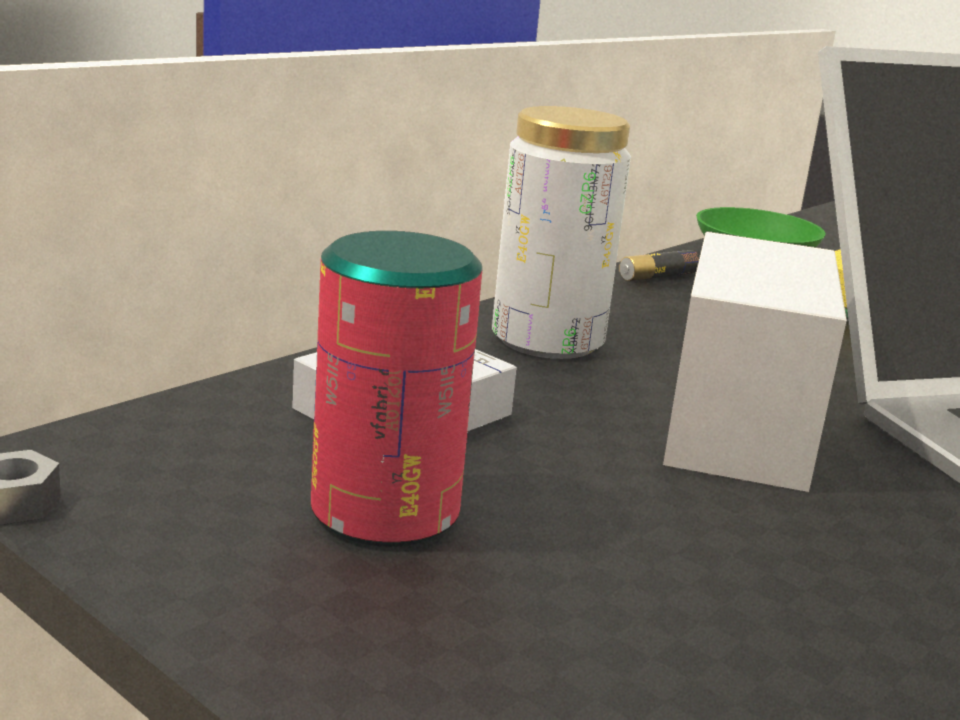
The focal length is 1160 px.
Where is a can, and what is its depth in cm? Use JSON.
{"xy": [393, 385], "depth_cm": 46.1}
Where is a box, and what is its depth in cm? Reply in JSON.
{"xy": [757, 361], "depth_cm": 55.8}
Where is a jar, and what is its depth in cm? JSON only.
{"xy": [561, 230], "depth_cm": 67.7}
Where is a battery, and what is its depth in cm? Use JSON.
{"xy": [659, 265], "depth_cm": 87.6}
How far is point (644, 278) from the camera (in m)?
0.877
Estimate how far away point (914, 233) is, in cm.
69.0
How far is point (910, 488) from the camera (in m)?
0.590
